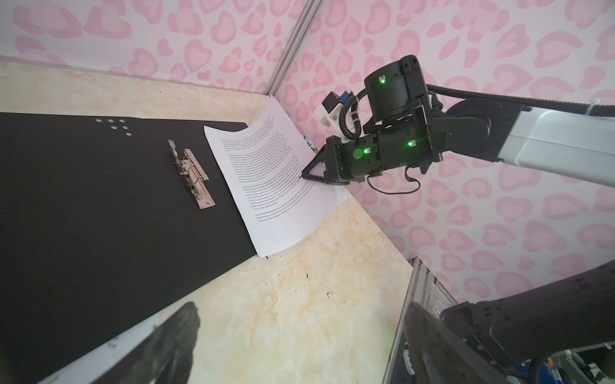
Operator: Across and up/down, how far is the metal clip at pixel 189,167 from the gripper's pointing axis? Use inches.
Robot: The sideways and vertical offset from the gripper's axis to the metal clip at pixel 189,167 is 7.2 in to the left and 1.6 in down.
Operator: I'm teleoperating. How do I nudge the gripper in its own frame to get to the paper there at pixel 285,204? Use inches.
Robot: The gripper should go 0.9 in to the left, 4.8 in down and 12.1 in forward.
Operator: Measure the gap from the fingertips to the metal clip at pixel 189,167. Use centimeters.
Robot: 34.2 cm.
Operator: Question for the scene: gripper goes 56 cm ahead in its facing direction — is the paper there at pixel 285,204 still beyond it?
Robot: No.
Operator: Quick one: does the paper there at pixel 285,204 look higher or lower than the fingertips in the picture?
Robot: The paper there at pixel 285,204 is higher in the picture.
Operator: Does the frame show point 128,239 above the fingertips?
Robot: Yes.
